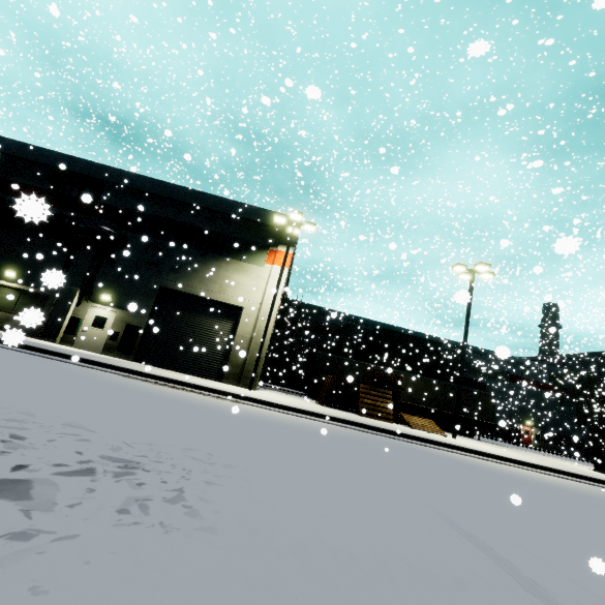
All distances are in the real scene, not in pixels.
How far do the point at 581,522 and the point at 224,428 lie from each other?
21.7ft

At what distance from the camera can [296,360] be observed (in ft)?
135

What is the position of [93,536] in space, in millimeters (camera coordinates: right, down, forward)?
(-1269, 1425, 2074)

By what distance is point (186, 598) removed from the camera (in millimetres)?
1719

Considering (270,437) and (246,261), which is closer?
(270,437)

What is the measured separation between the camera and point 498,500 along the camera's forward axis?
5.91m

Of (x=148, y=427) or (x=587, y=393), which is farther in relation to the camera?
(x=587, y=393)

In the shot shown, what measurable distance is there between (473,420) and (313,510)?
79.6ft

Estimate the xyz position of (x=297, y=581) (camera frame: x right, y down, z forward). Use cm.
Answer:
(-3, 174, 207)

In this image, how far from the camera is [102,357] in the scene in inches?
615

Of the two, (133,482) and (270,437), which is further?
(270,437)

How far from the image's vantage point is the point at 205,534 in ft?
7.84

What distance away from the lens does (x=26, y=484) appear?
254cm

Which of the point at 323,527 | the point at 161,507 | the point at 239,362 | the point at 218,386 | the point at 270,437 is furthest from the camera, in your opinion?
the point at 239,362

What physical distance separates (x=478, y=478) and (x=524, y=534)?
13.7 ft

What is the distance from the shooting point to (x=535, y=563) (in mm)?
3257

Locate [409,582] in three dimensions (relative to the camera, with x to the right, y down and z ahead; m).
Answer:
(0.76, 2.00, 2.35)

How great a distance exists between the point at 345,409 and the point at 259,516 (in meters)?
16.5

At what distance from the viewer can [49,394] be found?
601 cm

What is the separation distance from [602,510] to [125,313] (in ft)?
69.1

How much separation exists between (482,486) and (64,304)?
21.1 meters

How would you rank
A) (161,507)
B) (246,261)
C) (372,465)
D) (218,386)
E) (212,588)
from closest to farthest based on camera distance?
(212,588)
(161,507)
(372,465)
(218,386)
(246,261)

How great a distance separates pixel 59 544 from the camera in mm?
1923
